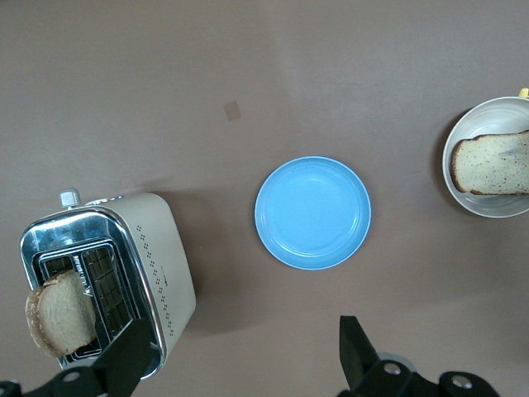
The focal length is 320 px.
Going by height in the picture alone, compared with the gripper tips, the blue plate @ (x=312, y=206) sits higher.
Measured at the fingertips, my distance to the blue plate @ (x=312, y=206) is 411 millimeters.
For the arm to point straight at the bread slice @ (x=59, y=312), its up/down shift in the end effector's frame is 96 millimeters down.
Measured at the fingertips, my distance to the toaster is 297 millimeters.
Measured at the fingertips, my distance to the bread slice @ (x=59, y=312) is 350 millimeters.
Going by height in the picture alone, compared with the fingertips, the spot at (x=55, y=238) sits higher.
